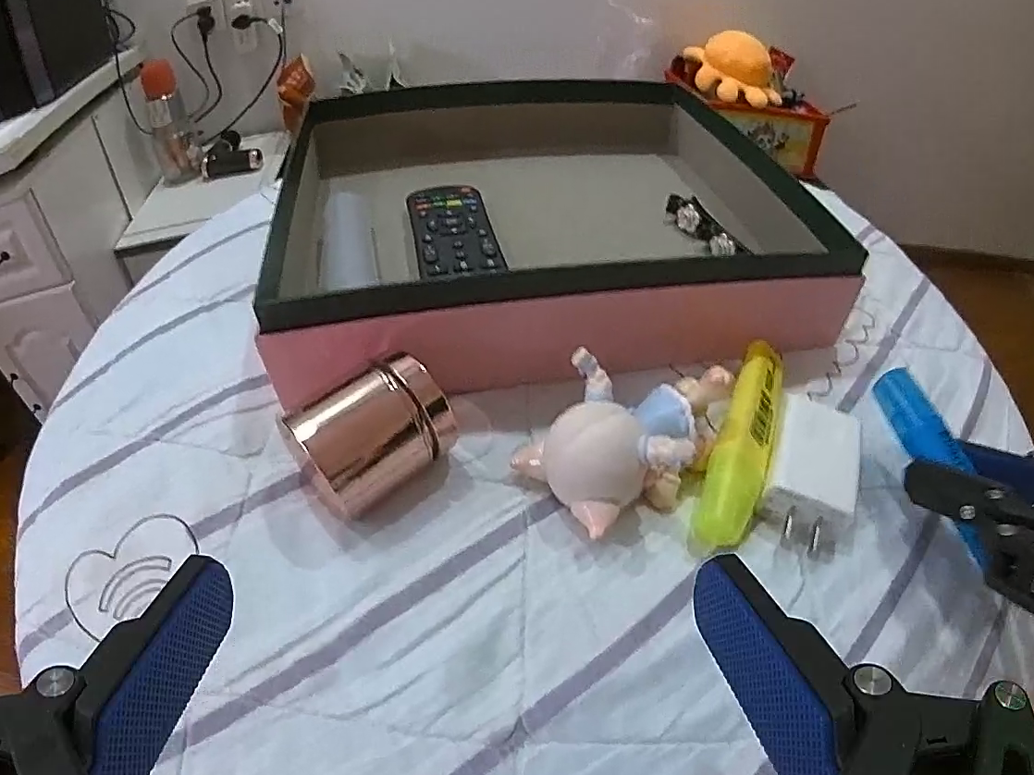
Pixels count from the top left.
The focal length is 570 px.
A sideways reach starts at the small pig figurine @ (611, 450) and ends at the black remote control @ (454, 228). Which image direction is that, right or left?
A. left
B. right

A

From the camera's viewpoint, would 'go left of the black remote control @ (454, 228)' be a good hint for finding the small pig figurine @ (611, 450)?
A. yes
B. no

B

